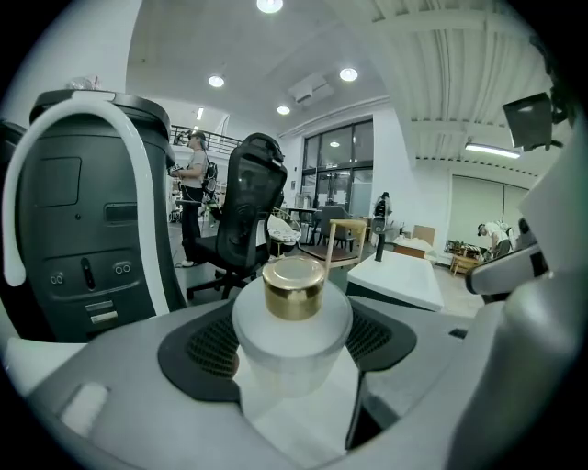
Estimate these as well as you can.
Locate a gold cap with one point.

<295, 286>

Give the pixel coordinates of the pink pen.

I can't tell, because I don't see any pink pen.

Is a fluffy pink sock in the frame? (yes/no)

no

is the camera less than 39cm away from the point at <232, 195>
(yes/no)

no

